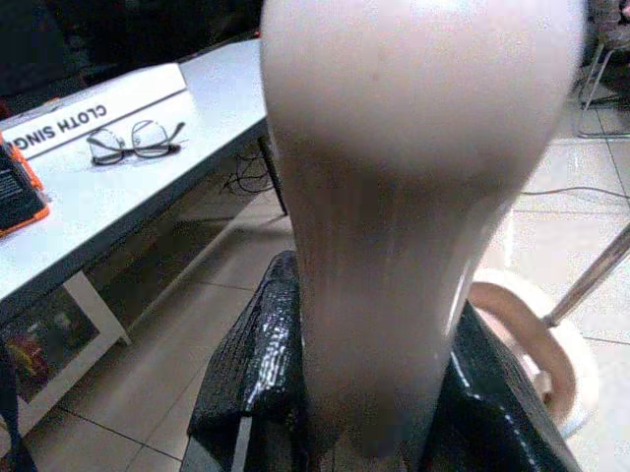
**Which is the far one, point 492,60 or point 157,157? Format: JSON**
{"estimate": "point 157,157"}

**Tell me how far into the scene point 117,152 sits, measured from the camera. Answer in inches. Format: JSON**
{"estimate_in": 20.8}

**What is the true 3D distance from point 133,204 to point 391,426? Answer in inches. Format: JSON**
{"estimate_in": 15.2}

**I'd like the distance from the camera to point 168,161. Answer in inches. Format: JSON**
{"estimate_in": 18.4}

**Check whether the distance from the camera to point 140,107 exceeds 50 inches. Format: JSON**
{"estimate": false}

